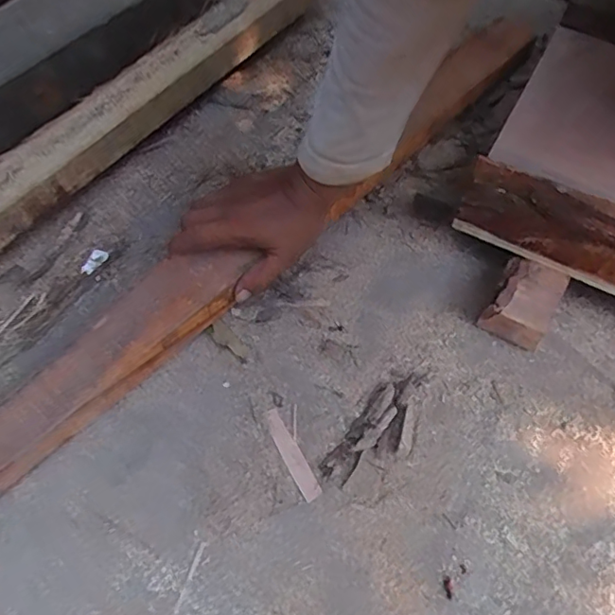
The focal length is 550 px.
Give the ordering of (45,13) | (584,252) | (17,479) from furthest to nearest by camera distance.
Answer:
(45,13), (584,252), (17,479)

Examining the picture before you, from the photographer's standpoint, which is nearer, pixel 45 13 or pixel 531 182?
pixel 531 182

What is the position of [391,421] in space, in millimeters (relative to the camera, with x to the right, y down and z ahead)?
(72, 98, 471)

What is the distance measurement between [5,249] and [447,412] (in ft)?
1.47

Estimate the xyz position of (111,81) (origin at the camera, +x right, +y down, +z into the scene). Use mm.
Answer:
(-209, -240, 582)

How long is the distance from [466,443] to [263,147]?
1.304 ft

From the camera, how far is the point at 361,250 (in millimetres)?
575

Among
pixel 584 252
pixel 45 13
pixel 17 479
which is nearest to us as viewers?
pixel 17 479

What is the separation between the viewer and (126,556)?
41.4cm

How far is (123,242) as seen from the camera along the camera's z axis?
0.56m

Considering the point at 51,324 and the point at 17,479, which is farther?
the point at 51,324

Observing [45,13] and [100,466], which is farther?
[45,13]

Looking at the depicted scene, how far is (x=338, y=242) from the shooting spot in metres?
0.58

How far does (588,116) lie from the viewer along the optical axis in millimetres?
622

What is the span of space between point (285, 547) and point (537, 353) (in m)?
0.29

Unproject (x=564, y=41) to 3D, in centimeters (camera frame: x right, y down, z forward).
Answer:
(31.6, -32.8, 67.3)

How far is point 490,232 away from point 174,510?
378 millimetres

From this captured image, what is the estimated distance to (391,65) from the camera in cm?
40.3

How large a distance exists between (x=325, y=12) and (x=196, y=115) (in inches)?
10.21

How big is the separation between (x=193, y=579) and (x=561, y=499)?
30.4 centimetres

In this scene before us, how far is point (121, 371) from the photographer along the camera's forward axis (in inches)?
17.78

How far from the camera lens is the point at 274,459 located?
460mm

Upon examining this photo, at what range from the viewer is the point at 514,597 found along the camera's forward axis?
1.367ft
